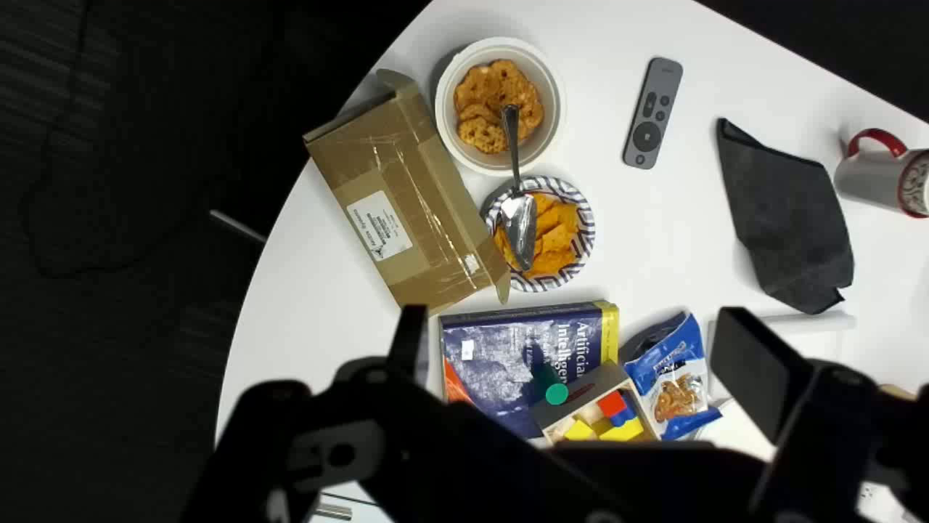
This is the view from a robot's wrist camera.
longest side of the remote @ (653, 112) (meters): 0.140
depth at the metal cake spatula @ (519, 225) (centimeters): 69.0
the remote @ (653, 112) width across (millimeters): 48
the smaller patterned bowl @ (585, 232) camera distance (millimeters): 703
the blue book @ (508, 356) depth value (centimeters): 71.5
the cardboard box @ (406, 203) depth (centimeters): 62.2
